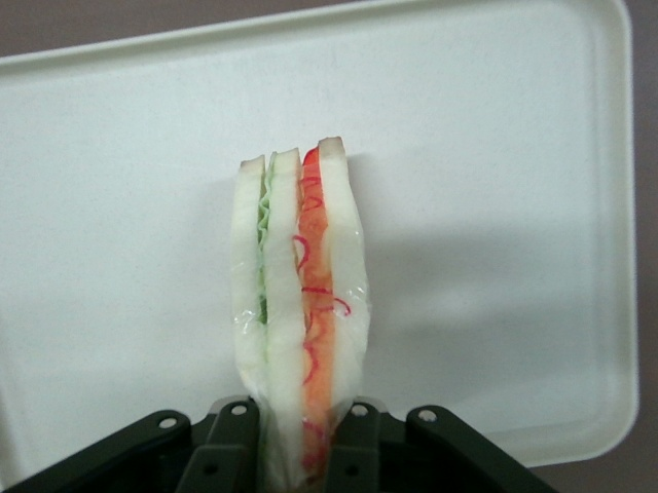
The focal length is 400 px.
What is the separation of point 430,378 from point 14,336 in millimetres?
242

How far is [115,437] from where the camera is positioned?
0.105 m

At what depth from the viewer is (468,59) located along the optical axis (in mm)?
206

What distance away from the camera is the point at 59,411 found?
23.7 cm

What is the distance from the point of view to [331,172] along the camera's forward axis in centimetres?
16.2

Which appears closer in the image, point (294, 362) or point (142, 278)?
point (294, 362)

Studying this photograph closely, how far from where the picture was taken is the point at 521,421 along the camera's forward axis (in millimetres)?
239

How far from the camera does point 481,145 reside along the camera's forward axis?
21.3cm

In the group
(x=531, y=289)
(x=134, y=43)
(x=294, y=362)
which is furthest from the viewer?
(x=531, y=289)

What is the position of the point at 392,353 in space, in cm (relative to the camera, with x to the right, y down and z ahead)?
(3.5, 5.9, 23.1)

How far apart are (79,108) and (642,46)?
29.4cm

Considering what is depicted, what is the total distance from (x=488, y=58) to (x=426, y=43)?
0.110 ft

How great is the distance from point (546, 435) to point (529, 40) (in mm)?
226

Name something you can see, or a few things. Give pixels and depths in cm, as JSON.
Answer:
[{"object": "sandwich", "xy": [300, 317], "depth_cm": 12.7}]

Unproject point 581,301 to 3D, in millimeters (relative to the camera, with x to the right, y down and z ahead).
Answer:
(143, 28, 227)

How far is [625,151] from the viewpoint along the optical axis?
0.214m

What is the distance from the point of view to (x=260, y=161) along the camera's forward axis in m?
0.172
